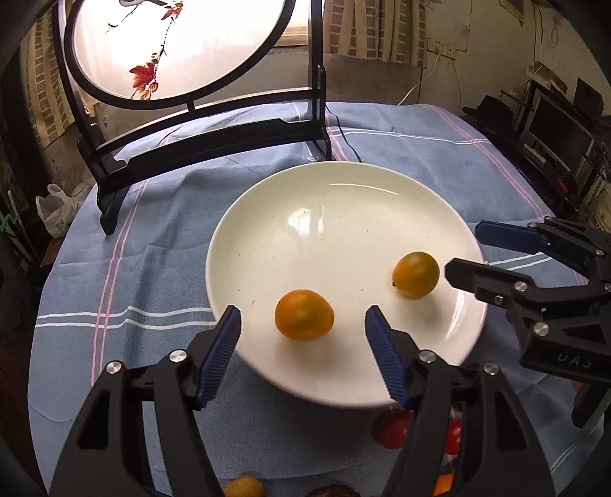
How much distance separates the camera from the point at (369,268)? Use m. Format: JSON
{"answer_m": 0.21}
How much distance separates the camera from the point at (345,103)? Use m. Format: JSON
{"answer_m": 0.48}
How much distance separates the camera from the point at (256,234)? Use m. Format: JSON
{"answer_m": 0.23}
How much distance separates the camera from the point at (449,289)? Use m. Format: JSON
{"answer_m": 0.19}
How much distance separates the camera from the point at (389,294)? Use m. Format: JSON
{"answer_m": 0.19}
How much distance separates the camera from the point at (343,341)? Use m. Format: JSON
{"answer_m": 0.17}
